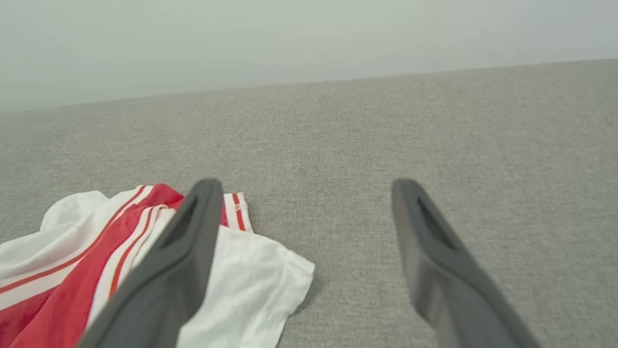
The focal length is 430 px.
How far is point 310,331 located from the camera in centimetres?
23.2

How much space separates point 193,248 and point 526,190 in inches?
10.61

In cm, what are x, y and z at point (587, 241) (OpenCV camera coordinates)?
(16.6, 4.0, 25.5)

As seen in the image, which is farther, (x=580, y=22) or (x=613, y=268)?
(x=580, y=22)

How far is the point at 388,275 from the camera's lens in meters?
0.252

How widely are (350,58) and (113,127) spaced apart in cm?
33.9

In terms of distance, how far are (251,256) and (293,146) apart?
0.487 ft

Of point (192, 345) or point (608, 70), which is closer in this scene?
point (192, 345)

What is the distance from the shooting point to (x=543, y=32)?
0.574 m

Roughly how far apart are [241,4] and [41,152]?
1.061ft

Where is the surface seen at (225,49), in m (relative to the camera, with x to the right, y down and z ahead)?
(-0.123, -0.185, 0.634)

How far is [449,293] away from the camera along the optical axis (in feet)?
0.255

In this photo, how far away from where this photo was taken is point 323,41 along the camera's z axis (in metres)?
0.613

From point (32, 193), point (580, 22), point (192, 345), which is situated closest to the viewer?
point (192, 345)

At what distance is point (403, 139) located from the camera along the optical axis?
356 millimetres

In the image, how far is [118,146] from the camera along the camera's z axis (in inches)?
16.22

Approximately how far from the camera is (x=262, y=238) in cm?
24.5
